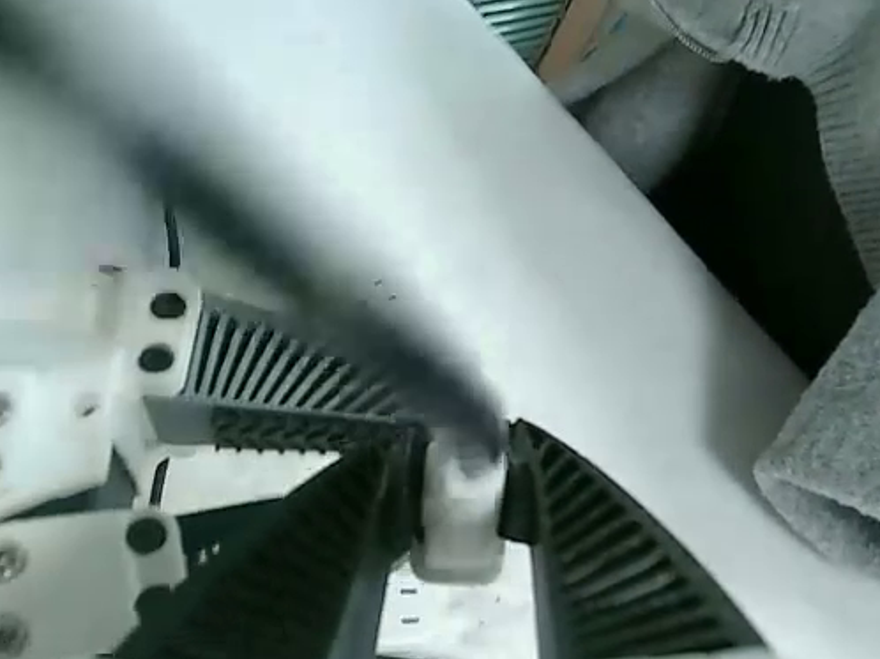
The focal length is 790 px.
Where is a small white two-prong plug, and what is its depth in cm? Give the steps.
Position in the image: (458, 523)
Edges: (453, 583), (473, 452)
Apparent size = sqrt((473 - 453)**2 + (583 - 452)**2) = 133 px
Actual size ~ 2.1 cm
Depth = focal length * actual size / apparent size = 790 * 2.1 / 133 = 12.5 cm
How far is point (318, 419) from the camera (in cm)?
14.4
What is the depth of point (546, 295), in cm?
47.4
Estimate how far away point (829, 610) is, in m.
0.432
